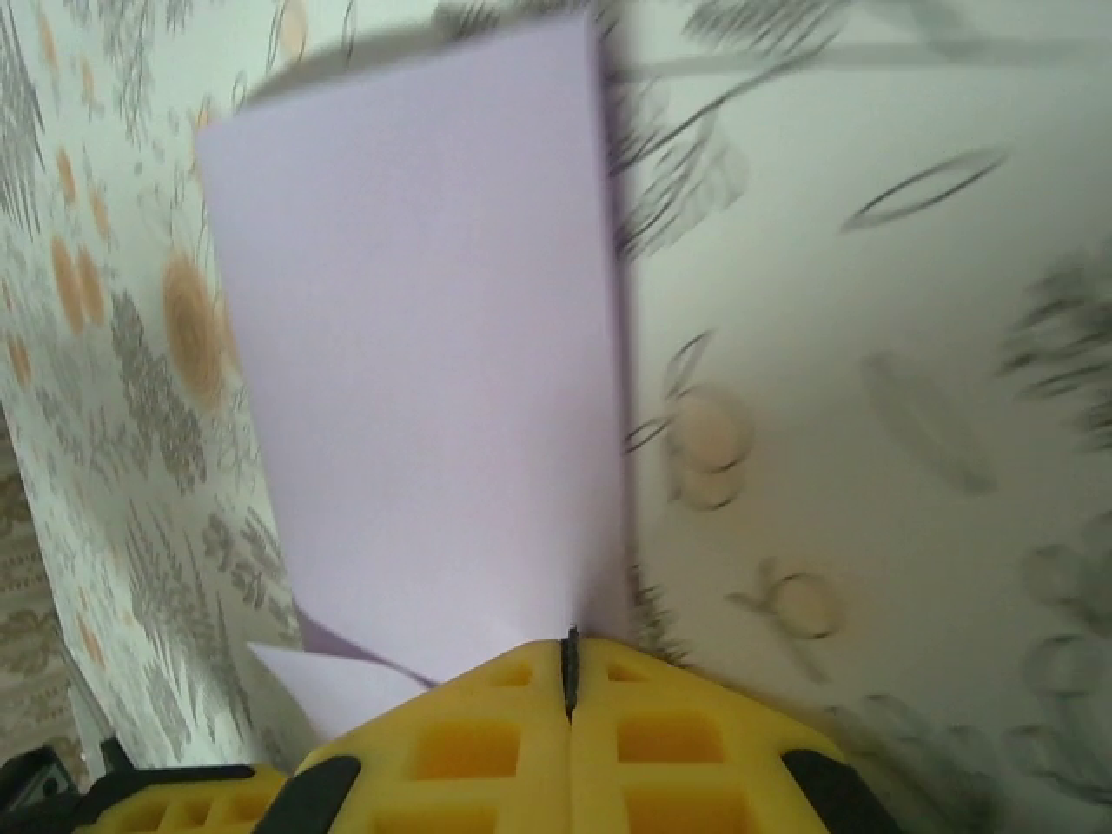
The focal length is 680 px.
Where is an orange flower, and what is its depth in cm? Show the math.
Location: (186, 304)
Opposite edges: (182, 255), (204, 406)
Apparent span = √((204 - 182)² + (406 - 255)²) = 153 px
True span ≈ 4.1 cm
Depth = focal length · true span / apparent span = 680 · 4.1 / 153 = 18.2 cm
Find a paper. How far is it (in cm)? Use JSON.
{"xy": [410, 216], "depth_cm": 9.7}
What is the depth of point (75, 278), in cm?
26.7
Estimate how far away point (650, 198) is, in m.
0.071
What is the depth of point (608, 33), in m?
0.070
